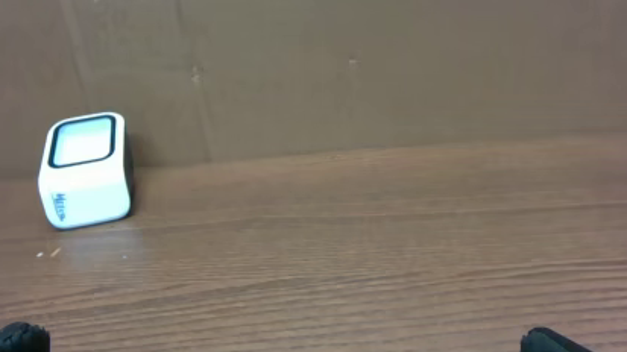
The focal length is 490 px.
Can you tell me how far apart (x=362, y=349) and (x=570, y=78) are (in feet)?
1.412

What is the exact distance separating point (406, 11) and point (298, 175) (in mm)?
222

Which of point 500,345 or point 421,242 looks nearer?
point 500,345

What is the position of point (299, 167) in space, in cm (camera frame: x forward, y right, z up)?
(60.0, -1.7, 1.0)

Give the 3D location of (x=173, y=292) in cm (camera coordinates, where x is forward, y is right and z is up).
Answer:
(40.7, -11.7, -9.7)

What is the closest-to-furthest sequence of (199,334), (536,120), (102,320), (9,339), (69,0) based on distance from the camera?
(9,339) → (199,334) → (102,320) → (69,0) → (536,120)

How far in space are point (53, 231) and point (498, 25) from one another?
54.1cm

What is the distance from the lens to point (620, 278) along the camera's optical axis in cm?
37.7

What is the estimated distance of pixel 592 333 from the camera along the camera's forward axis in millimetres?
332

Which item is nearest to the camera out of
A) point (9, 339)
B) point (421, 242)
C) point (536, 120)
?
point (9, 339)

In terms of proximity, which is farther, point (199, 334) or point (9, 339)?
point (199, 334)

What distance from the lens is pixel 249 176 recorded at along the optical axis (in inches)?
23.28

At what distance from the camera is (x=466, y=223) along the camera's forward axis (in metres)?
0.458

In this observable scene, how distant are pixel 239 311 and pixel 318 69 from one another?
0.321 metres

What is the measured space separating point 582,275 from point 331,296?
7.47 inches

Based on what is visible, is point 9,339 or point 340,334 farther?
point 340,334

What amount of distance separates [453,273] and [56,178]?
39.6 cm

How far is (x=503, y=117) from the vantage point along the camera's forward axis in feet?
1.998

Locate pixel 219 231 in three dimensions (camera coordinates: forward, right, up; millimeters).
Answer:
(485, -94, -55)

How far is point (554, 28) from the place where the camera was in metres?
0.560

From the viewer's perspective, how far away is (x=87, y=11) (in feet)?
1.862

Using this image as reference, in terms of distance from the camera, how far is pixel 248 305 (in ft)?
1.257

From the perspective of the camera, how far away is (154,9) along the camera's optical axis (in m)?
0.565
